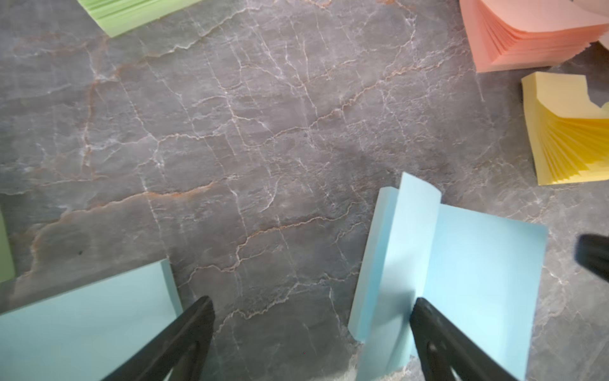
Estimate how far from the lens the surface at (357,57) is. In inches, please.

5.4 inches.

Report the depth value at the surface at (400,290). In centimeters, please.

9.4 centimeters.

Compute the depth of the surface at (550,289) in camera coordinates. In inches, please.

5.5 inches.

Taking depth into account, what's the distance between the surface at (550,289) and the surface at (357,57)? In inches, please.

7.6 inches.

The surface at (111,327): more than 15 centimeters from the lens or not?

Nope.

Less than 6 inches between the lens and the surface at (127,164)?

Yep.

